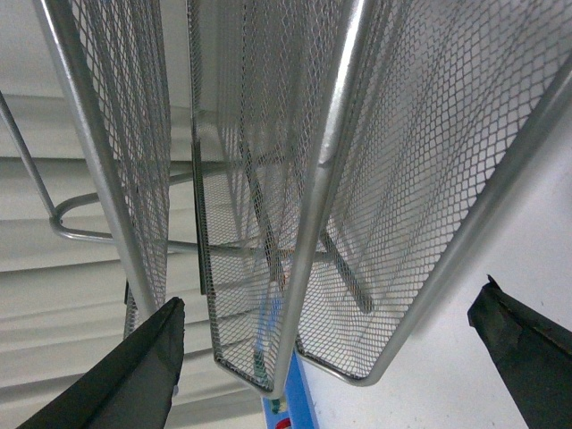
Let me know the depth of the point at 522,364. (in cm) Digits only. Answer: 8.3
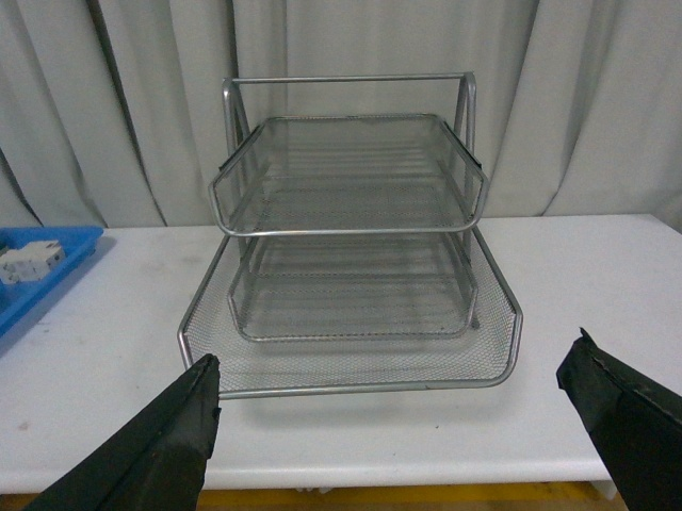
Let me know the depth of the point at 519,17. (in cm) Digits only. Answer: 55.5
